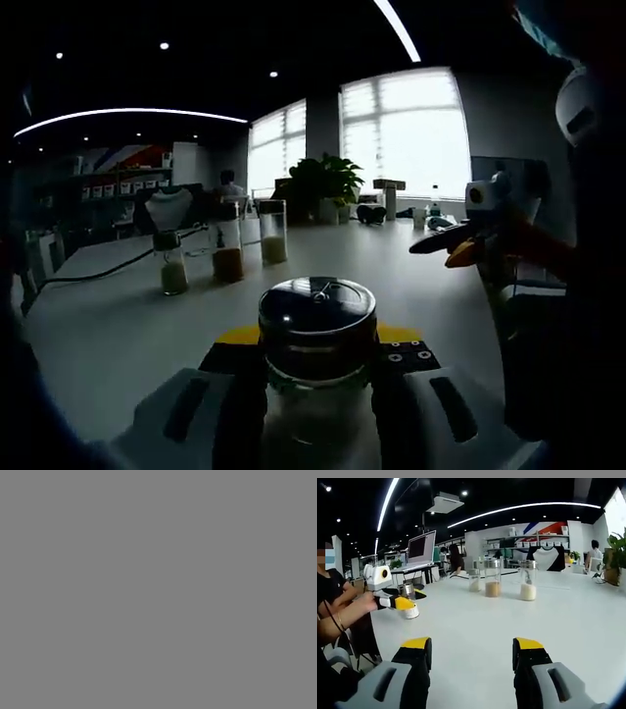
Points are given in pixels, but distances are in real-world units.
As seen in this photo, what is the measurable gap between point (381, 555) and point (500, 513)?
16.698 feet

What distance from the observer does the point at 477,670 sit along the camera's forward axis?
0.129m

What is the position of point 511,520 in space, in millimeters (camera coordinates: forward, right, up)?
(4409, 1857, 3387)

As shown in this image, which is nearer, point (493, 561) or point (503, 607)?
point (503, 607)

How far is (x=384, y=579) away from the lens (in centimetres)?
25.6

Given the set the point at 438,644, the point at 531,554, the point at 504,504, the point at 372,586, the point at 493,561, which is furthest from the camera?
the point at 504,504

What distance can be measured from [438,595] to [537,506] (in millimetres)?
4821

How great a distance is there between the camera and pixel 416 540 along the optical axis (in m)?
0.811

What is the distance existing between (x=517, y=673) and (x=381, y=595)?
312 mm

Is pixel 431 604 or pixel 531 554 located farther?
pixel 531 554

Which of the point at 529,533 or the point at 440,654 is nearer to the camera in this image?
the point at 440,654

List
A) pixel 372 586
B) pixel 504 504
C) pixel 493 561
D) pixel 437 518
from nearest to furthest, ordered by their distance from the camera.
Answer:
pixel 372 586, pixel 493 561, pixel 504 504, pixel 437 518

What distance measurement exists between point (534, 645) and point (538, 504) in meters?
4.045

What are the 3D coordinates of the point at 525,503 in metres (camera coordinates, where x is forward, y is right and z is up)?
(2.573, 1.729, 2.824)

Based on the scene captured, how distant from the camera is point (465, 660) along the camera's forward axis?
14.8 centimetres

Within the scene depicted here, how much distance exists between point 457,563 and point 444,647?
7.190 ft

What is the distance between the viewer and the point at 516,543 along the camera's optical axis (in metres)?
4.664

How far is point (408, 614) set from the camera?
271 mm

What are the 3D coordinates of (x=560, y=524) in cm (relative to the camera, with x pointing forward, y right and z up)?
(303.4, 365.5, 275.6)

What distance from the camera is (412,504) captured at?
1.930ft

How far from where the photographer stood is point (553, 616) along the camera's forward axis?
22.3 centimetres

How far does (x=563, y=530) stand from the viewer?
116.17 inches

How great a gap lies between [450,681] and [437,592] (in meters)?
0.412
